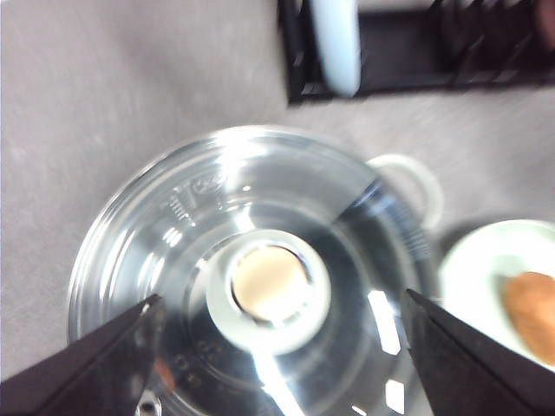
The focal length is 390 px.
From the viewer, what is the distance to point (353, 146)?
0.455 m

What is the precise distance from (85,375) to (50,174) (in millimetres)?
399

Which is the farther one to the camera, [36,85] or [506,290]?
[36,85]

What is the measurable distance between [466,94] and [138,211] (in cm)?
41.1

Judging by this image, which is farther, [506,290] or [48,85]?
[48,85]

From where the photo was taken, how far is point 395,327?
302 mm

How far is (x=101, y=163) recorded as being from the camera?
424mm

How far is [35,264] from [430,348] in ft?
1.318

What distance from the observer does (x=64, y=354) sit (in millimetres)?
87

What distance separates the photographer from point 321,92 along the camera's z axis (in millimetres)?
445

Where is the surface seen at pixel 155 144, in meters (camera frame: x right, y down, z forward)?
(-0.147, -0.070, 0.436)

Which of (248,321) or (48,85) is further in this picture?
(48,85)

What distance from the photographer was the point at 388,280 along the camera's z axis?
316 millimetres

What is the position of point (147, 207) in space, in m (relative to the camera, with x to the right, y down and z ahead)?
(-0.100, 0.000, 0.279)

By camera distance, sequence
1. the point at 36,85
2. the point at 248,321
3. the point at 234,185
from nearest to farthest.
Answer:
1. the point at 248,321
2. the point at 234,185
3. the point at 36,85

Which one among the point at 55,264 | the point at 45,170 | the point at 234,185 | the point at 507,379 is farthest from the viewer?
the point at 45,170

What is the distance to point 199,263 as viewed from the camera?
352 mm

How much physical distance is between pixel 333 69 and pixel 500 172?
24.3 centimetres

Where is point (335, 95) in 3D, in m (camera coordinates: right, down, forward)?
(0.054, -0.130, 0.460)

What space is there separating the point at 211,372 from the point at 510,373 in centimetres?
29.2

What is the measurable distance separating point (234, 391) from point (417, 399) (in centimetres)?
14.7

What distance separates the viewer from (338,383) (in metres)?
0.324

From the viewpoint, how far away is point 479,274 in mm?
422
